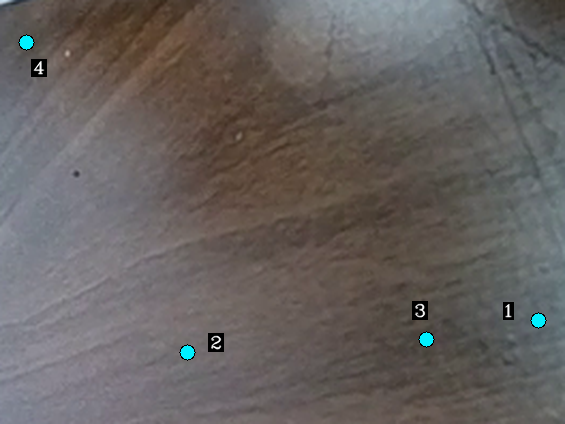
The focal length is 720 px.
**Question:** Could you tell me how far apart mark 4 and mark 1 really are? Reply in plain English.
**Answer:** The distance is about 16.1 cm.

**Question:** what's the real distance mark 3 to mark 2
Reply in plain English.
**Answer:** 6.2 cm

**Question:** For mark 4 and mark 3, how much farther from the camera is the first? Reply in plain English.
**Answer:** 7.9 cm farther.

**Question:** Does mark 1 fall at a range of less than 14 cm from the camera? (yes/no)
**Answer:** yes

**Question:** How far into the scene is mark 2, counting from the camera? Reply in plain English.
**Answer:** Depth: 15.9 cm.

